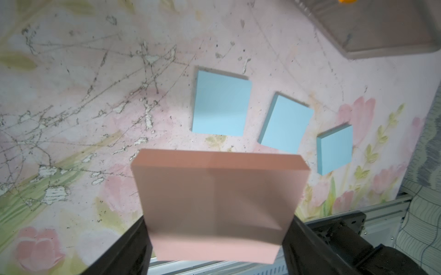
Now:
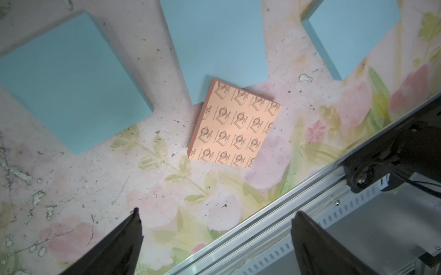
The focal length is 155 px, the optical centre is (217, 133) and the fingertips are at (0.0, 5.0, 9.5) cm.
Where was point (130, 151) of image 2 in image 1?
[212, 147]
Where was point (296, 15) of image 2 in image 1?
[316, 132]
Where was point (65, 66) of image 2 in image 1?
[226, 93]
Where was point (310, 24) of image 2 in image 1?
[320, 141]
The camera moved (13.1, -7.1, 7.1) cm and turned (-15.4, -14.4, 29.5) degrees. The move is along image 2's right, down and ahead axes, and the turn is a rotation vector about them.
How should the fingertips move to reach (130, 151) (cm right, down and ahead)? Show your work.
In image 1: (212, 147)
Lens distortion: small
With the camera's turn undone = (212, 147) rotated by (15.4, 14.4, -29.5) degrees = (247, 97)
Disparity in x = 247 − 130 = 117 px
Pixels from centre = 247 − 217 = 30 px
Depth = (focal length × move right − pixels from centre × move ahead) ÷ disparity = (155 × 13.1 − 30 × 7.1) ÷ 117 = (2030.5 − 213) ÷ 117 = 1817.5 ÷ 117 = 15.5 cm
Right of the camera = (x − centre x) × depth ÷ focal length = (130 − 217) × 15.5 ÷ 155 = -8.7 cm
Down from the camera = (y − centre y) × depth ÷ focal length = (151 − 133) × 15.5 ÷ 155 = 1.8 cm
From the fingertips = (right, down, depth) − fingertips = (-8.7, 1.8, 15.5) − (0.0, 5.0, 9.5) = (-8.7, -3.2, 6.0) cm
Between the fingers? no
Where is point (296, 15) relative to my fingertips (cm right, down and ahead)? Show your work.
In image 1: (316, 132)
Lens distortion: small
With the camera's turn undone = (316, 132) rotated by (15.4, 14.4, -29.5) degrees = (364, 6)
Disparity in x = 364 − 296 = 68 px
Pixels from centre = 364 − 217 = 147 px
Depth = (focal length × move right − pixels from centre × move ahead) ÷ disparity = (155 × 13.1 − 147 × 7.1) ÷ 68 = (2030.5 − 1043.7) ÷ 68 = 986.8 ÷ 68 = 14.5 cm
Right of the camera ≈ 7.3 cm
Down from the camera ≈ -10.4 cm
From the fingertips = (right, down, depth) − fingertips = (7.3, -10.4, 14.5) − (0.0, 5.0, 9.5) = (7.3, -15.4, 5.0) cm
Between the fingers? no
